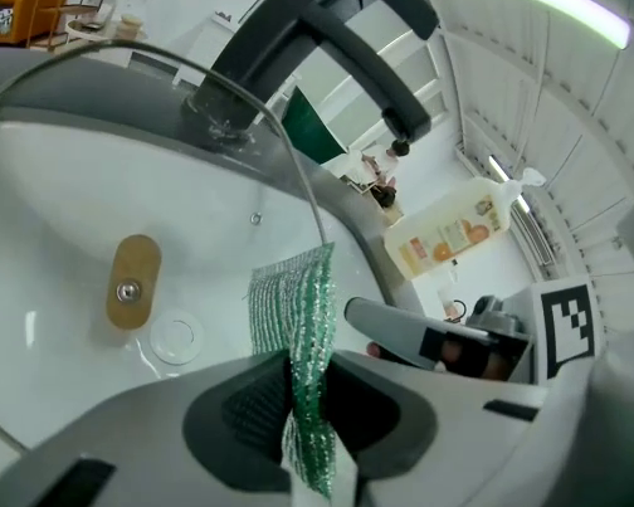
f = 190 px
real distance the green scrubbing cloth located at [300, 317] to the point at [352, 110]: 130.5 in
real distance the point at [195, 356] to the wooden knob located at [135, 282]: 4.9 in
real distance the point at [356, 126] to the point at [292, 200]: 131.5 in
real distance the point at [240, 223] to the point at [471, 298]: 172.0 in
